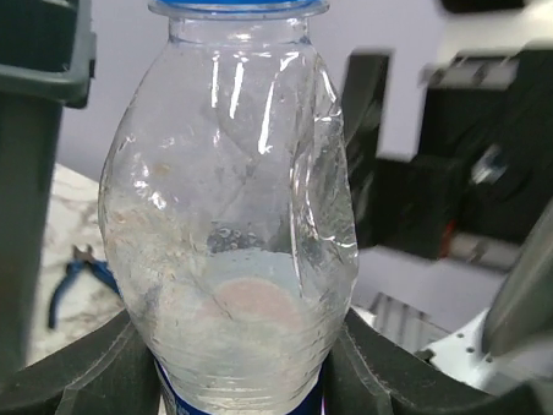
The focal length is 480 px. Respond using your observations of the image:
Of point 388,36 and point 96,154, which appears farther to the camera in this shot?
point 96,154

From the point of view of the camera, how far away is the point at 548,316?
0.516 feet

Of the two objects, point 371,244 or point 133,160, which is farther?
point 371,244

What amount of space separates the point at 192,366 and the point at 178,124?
0.05 meters

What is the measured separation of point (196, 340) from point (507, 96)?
17.6cm

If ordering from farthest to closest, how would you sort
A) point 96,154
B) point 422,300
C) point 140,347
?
point 96,154
point 422,300
point 140,347

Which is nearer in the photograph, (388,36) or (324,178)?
(324,178)

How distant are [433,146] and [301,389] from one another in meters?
0.17

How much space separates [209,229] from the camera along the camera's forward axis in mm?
87

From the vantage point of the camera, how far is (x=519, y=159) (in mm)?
203

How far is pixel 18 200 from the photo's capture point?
33.1cm

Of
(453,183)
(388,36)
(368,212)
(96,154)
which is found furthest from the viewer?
(96,154)

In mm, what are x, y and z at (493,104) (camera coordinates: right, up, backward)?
(95, 45, -215)

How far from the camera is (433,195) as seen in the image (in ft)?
0.74

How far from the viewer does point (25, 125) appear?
0.30 metres

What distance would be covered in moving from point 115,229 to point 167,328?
0.02 metres

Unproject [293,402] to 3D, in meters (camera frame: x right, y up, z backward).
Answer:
(0.004, -0.045, -0.107)

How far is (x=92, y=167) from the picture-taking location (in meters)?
0.87

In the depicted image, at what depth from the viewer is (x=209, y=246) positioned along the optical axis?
0.09m

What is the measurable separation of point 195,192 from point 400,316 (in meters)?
0.75

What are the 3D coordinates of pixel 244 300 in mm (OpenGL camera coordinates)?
(-6, -18, -91)

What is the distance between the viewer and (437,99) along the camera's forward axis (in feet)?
0.78

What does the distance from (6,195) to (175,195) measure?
29.1 cm
